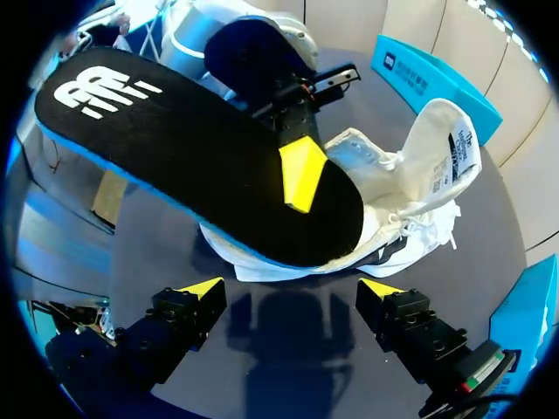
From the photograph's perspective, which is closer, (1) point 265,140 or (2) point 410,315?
(2) point 410,315

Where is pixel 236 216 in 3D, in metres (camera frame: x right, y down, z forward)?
(-0.023, 0.001, 0.075)

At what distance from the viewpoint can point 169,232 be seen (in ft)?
0.68

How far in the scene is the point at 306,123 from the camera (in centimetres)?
10.4

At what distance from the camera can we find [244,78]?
11.5 cm

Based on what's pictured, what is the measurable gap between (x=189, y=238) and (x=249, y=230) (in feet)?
0.56

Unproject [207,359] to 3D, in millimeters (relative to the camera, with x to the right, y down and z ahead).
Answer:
(-97, 167, 147)

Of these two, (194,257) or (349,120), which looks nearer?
(194,257)

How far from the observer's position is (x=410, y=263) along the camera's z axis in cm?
16.2

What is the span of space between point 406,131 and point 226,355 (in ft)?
1.53

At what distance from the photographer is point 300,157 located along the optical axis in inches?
3.86

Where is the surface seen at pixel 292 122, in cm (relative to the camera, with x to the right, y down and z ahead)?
(0.0, -6.1, 11.1)

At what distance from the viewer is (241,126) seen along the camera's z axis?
8.5 centimetres

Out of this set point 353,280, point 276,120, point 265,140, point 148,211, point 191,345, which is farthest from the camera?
point 148,211

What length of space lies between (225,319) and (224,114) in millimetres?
193

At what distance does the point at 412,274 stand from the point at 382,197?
11.8cm

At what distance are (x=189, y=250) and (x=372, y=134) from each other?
0.34 m

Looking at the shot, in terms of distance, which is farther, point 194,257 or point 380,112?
point 380,112

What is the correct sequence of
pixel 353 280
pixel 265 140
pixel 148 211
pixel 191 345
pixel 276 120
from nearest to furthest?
pixel 191 345, pixel 265 140, pixel 276 120, pixel 353 280, pixel 148 211

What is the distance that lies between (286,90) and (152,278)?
262mm

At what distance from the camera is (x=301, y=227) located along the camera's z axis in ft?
0.34

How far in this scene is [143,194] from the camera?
0.765 ft

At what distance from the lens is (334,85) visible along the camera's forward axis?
115 mm
